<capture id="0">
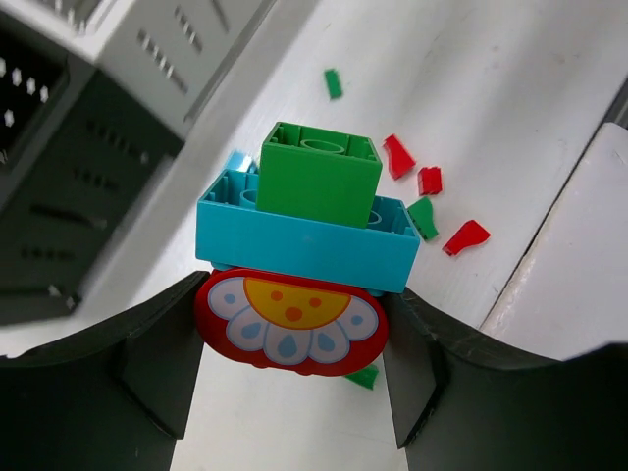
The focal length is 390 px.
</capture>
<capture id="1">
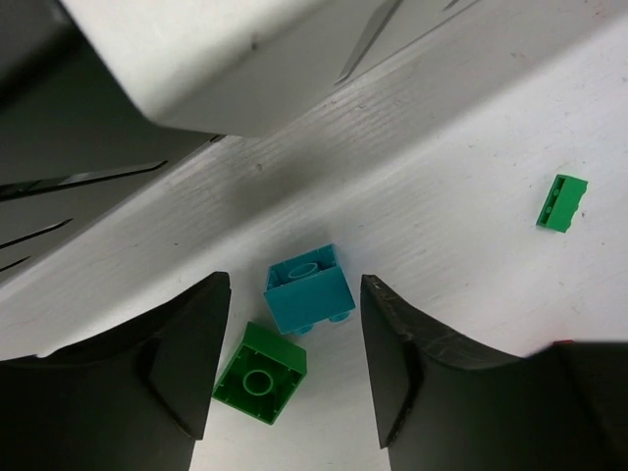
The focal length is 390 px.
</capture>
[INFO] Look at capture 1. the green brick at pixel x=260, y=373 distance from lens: 174 mm
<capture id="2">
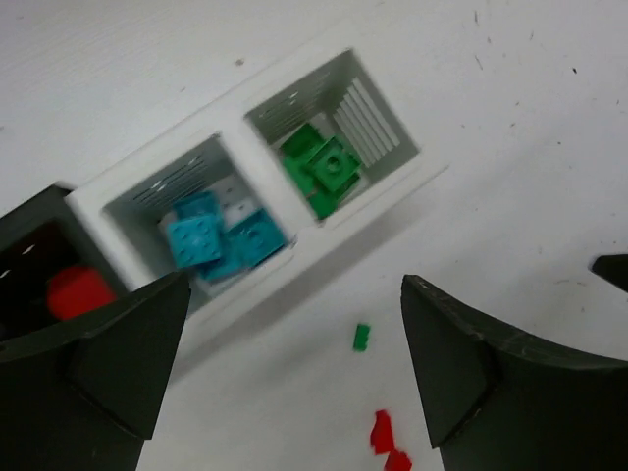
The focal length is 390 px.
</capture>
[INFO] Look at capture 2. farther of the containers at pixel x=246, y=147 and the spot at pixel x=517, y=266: the spot at pixel x=517, y=266
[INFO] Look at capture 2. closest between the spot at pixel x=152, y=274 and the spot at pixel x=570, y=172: the spot at pixel x=152, y=274
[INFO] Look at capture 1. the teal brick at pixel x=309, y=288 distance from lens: 147 mm
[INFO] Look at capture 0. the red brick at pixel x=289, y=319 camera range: 117 mm
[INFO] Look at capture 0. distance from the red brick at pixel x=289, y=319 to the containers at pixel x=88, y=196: 226 mm
